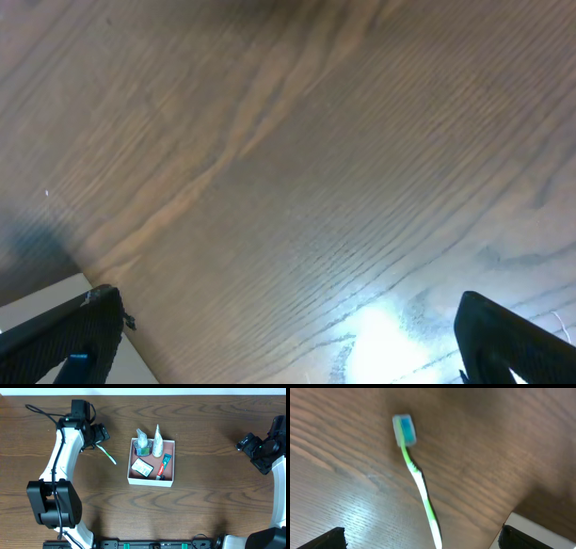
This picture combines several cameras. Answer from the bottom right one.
Would you say the box near (542,546) is left or right of the gripper? -> Right.
